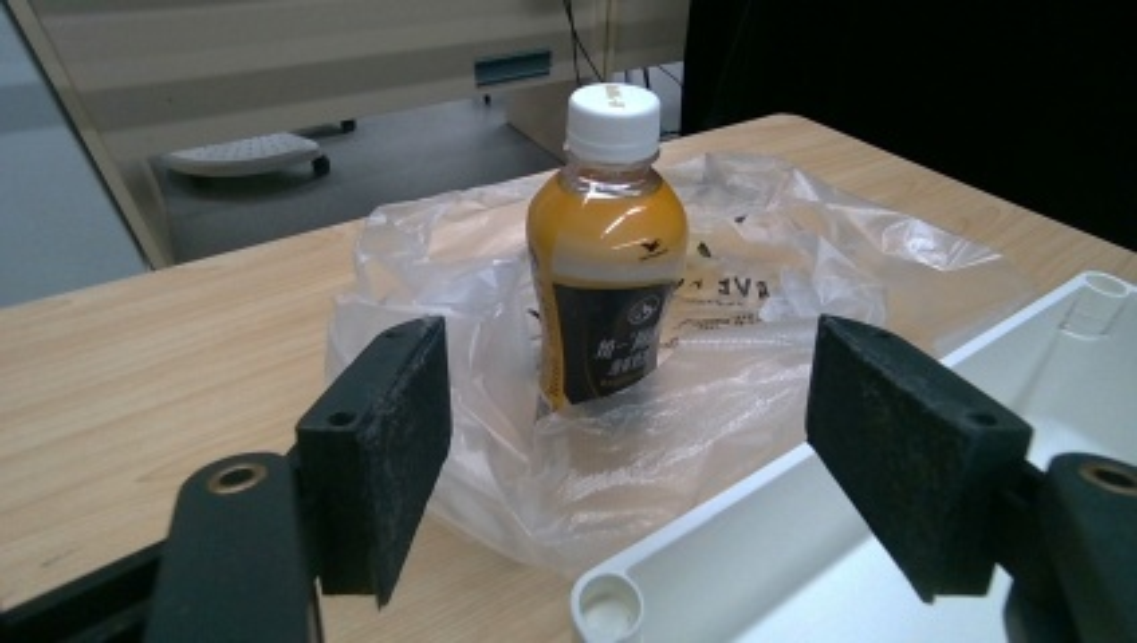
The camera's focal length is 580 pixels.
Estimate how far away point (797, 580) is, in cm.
23.0
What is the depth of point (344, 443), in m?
0.067
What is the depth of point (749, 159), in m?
0.337
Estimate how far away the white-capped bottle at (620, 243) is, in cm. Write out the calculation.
Real span ≈ 5.5 cm
Edges: (530, 252), (688, 237)
Span in the image = √((688 - 530)² + (252 - 237)²) = 159 px
Distance from the camera = focal length × real span / span in the image = 580 × 5.5 / 159 = 20.1 cm
